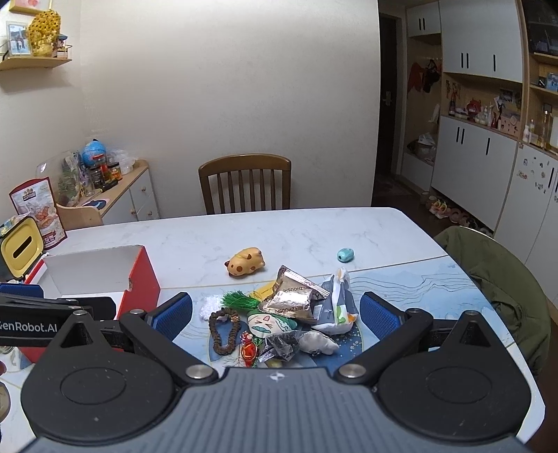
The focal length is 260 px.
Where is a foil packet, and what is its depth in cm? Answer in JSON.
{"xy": [293, 298], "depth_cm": 40.2}
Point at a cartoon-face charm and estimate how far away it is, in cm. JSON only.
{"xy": [264, 324], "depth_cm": 36.2}
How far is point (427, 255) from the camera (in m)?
0.546
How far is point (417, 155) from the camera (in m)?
2.558
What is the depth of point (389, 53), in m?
2.324
